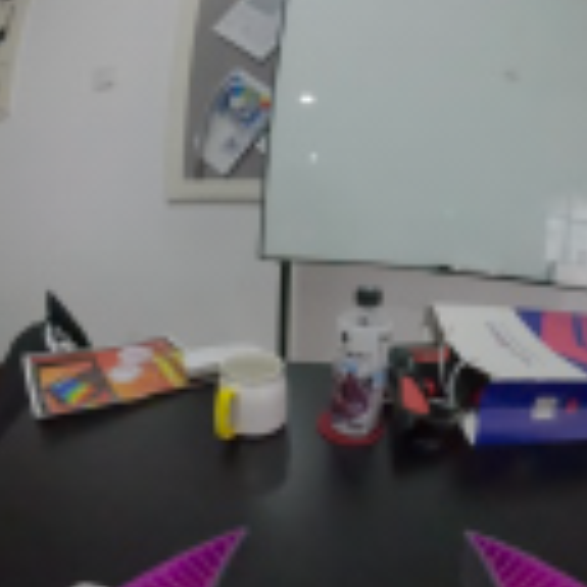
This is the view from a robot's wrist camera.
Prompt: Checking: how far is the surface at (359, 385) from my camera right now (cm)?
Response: The camera is separated from the surface at (359, 385) by 52.1 cm.

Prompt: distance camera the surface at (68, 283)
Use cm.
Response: Measured from the camera, the surface at (68, 283) is 150.4 cm away.

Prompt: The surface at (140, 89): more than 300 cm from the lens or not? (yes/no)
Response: No.

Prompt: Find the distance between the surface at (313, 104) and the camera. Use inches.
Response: Measured from the camera, the surface at (313, 104) is 36.5 in away.

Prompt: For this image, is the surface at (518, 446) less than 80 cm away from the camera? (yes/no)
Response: Yes.

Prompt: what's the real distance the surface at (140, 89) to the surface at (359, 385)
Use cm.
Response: Going straight from the surface at (140, 89) to the surface at (359, 385) covers 127.0 cm.

